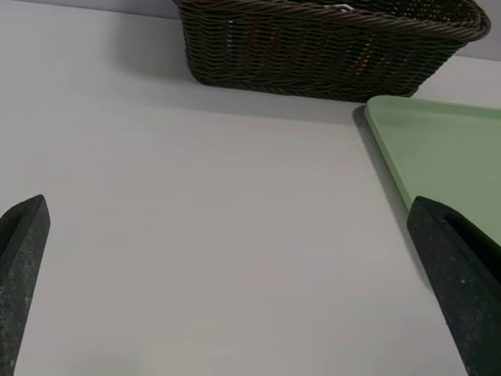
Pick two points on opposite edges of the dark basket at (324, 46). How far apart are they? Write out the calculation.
Real span: about 27.0 cm
Edges: (182, 29), (490, 29)
Span in the image = 490 - 182 = 308 px
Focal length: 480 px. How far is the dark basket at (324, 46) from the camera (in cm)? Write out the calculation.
Distance from the camera = focal length * real span / span in the image = 480 * 27.0 / 308 = 42.1 cm
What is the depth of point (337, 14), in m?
0.399
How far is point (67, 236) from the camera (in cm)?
32.3
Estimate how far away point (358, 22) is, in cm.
40.4
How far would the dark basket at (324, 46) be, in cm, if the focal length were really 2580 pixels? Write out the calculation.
Distance from the camera = focal length * real span / span in the image = 2580 * 27.0 / 308 = 226.2 cm
